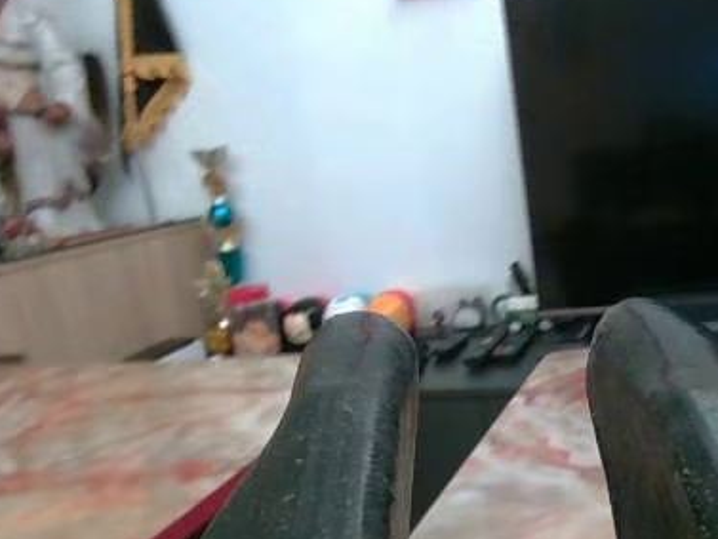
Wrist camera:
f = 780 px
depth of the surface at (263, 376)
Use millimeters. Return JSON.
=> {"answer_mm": 1028}
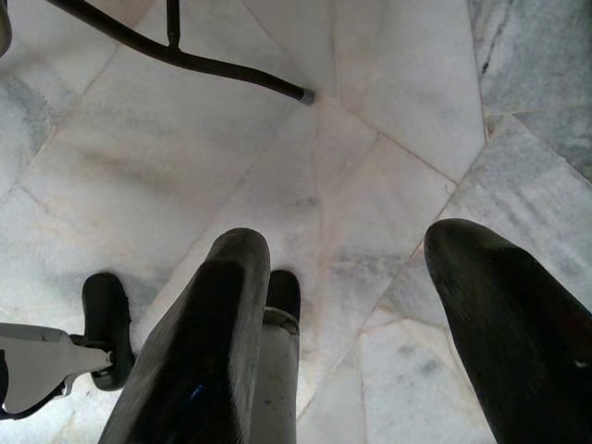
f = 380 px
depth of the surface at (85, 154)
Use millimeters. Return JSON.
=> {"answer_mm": 664}
